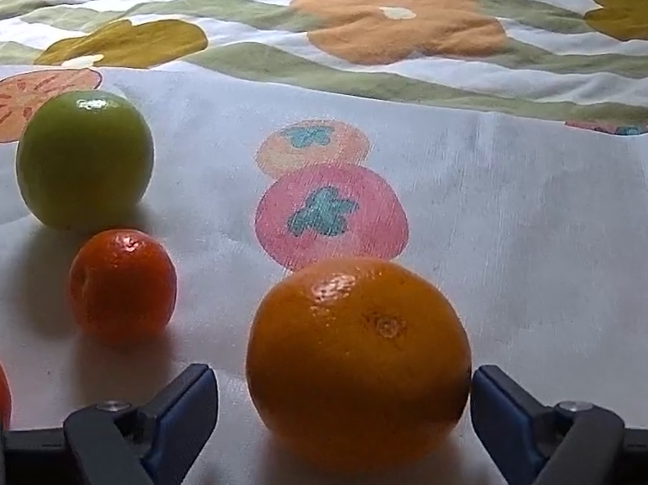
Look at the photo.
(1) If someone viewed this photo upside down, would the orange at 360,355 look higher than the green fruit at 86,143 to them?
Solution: yes
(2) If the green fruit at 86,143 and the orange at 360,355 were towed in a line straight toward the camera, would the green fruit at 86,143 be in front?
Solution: no
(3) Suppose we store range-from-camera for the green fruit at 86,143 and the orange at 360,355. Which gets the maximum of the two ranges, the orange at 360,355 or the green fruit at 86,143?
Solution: the green fruit
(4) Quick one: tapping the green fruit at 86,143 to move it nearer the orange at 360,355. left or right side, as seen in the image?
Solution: left
